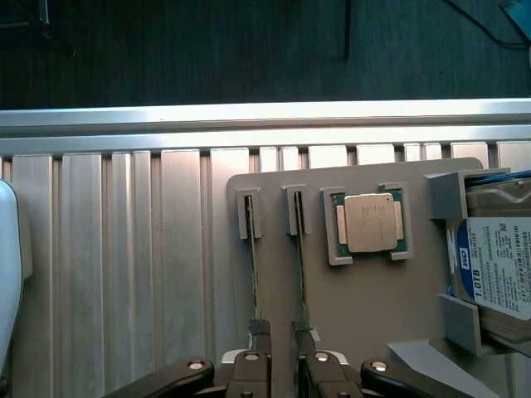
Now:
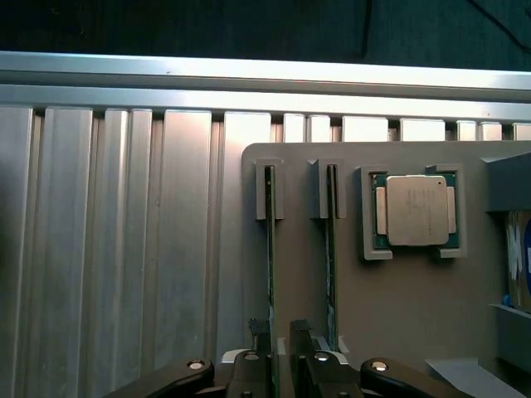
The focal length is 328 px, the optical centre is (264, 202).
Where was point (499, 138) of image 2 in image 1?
[439, 157]
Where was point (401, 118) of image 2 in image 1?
[357, 145]
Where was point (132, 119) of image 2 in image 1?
[134, 160]
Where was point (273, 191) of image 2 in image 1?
[251, 215]
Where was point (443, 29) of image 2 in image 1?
[421, 29]
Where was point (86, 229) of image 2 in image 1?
[102, 253]
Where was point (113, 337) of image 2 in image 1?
[130, 341]
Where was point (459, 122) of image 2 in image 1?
[405, 145]
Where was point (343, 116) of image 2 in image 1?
[309, 146]
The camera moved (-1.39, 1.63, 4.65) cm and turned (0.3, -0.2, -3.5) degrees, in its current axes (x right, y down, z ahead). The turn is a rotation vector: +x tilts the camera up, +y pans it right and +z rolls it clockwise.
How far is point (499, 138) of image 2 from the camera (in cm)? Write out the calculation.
Match in image 1: (439, 157)
Lens distortion: small
Without the rotation = (439, 157) rotated by (-0.3, 0.2, 3.5) degrees = (443, 169)
Disparity in x = 443 - 499 = -56 px
Pixels from centre = 443 - 264 = 179 px
Depth = (focal length · move right - pixels from centre · move ahead) / disparity = (328 · (-1.39) - 179 · 4.65) / (-56) = (-455.92 - 832.35) / (-56) = -1288.27 / (-56) = 23.0 cm
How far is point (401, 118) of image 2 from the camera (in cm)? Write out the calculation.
Match in image 1: (357, 145)
Lens distortion: small
Without the rotation = (357, 145) rotated by (-0.3, 0.2, 3.5) degrees = (361, 153)
Disparity in x = 361 - 401 = -40 px
Pixels from centre = 361 - 264 = 97 px
Depth = (focal length · move right - pixels from centre · move ahead) / disparity = (328 · (-1.39) - 97 · 4.65) / (-40) = (-455.92 - 451.05) / (-40) = -906.97 / (-40) = 22.7 cm
